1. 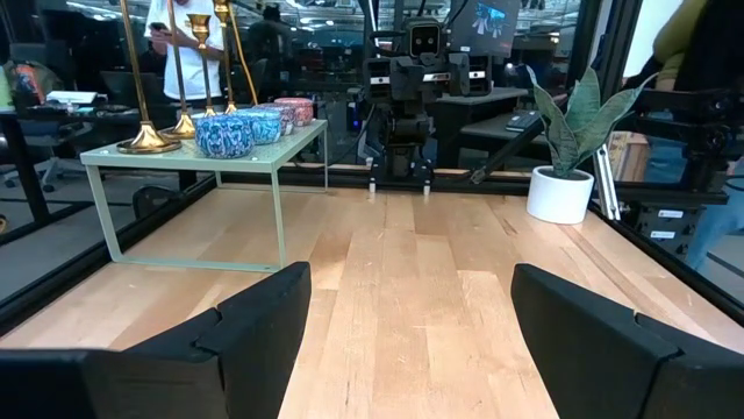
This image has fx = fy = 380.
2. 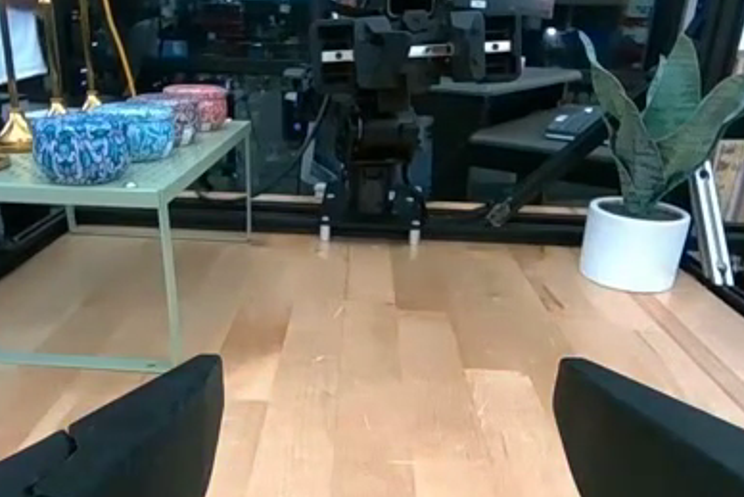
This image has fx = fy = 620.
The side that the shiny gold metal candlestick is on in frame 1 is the left.
